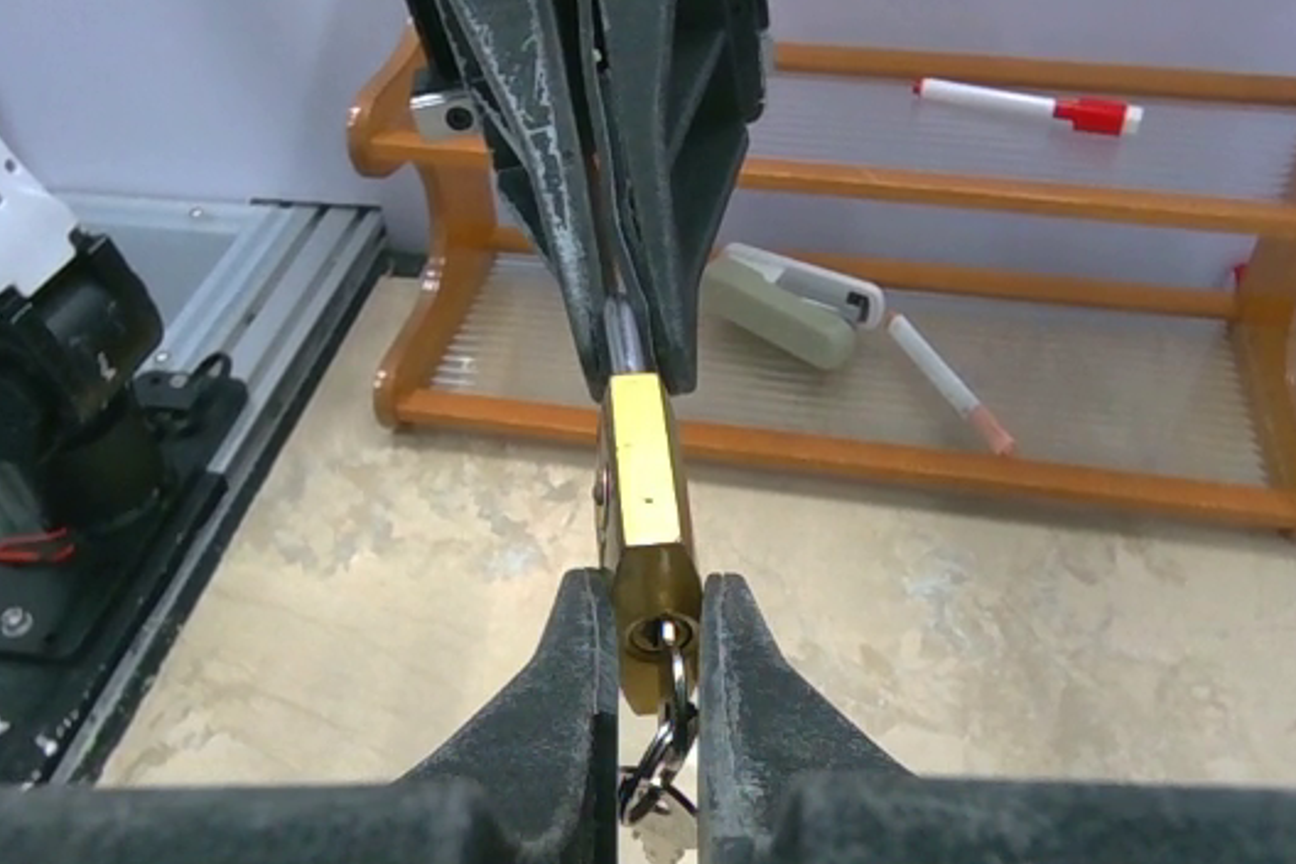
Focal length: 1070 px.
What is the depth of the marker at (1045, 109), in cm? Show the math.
Actual size ≈ 10.9 cm
Edge pixels: (915, 94), (1139, 120)
Apparent size = √((1139 − 915)² + (120 − 94)²) = 226 px
Depth = focal length × actual size ÷ apparent size = 1070 × 10.9 ÷ 226 = 51.6 cm
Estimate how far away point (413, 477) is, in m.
0.582
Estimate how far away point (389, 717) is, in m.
0.475
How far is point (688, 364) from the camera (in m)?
0.175
